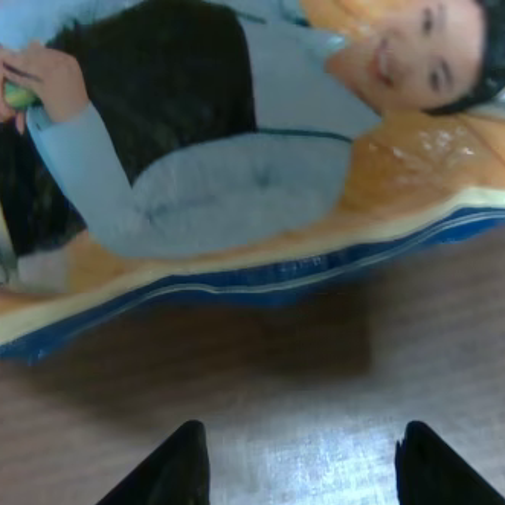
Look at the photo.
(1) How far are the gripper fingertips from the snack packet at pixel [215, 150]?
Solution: ~6.0 cm
